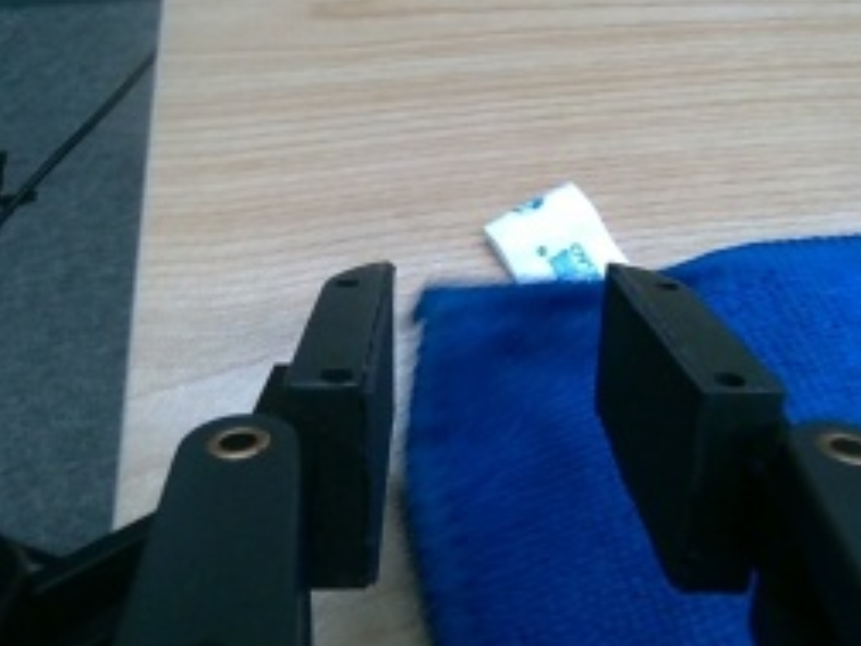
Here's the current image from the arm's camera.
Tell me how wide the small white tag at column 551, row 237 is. 0.021 m
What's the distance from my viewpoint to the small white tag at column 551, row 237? 0.142 m
